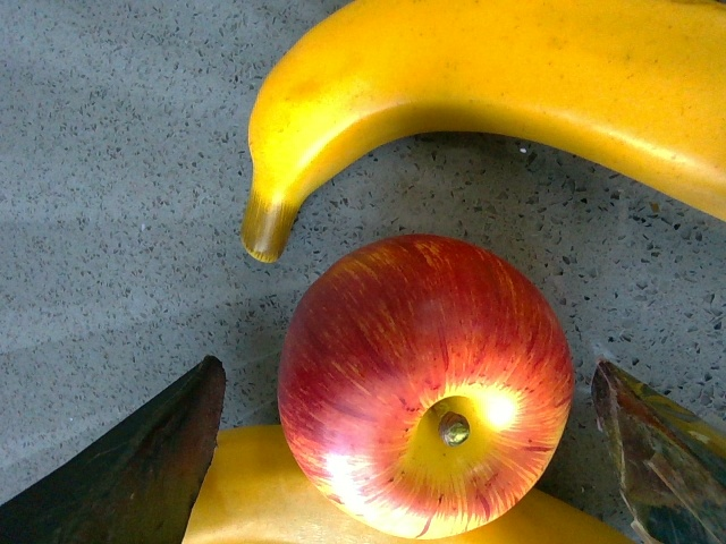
Input: would the apple be more than 20cm across
Output: no
Input: How far off is the apple from whoever took this picture? Reply in plain English.
Output: 9.0cm, roughly.
Input: Give an estimate of the distance between the large banana located at [610, 82] and the apple located at [427, 380]. Reply in plain English.
Output: Close to 7.6cm.
Input: Which one is closer to the lens, the large banana located at [610, 82] or the curved banana located at [258, 499], in this image? Reply in plain English.
Output: The large banana is closest.
